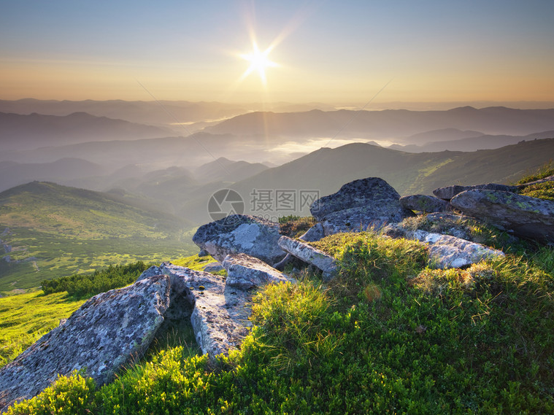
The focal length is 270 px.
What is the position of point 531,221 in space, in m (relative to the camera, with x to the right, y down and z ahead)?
(8.41, 0.48, 9.44)

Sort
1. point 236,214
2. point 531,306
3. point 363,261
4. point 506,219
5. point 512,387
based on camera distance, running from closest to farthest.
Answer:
point 512,387
point 531,306
point 363,261
point 506,219
point 236,214

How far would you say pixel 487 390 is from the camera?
16.0 feet

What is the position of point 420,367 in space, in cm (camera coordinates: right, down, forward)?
(274, 311, 535)

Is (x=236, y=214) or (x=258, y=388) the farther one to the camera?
(x=236, y=214)

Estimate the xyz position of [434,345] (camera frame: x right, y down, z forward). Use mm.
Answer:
(3179, 2812, 5654)

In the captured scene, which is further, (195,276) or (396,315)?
(195,276)

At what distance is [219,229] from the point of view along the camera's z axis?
58.5 feet

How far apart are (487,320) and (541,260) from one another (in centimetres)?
315

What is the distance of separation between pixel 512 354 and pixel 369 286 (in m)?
2.89

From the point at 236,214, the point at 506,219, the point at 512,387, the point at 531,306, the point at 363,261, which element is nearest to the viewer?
the point at 512,387

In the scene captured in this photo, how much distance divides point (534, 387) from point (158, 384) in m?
6.99

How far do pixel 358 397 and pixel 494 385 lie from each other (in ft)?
8.06

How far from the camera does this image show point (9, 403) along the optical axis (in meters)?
5.84

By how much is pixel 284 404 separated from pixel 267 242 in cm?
1045

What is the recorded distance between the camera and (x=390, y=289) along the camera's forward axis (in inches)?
284

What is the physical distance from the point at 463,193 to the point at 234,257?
363 inches

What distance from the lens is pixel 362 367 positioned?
18.1ft

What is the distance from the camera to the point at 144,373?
5.69 metres

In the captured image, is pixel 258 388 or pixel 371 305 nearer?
pixel 258 388

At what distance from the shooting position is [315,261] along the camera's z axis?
8.79m

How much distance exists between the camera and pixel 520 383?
16.3ft

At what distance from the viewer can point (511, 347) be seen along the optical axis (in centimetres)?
553
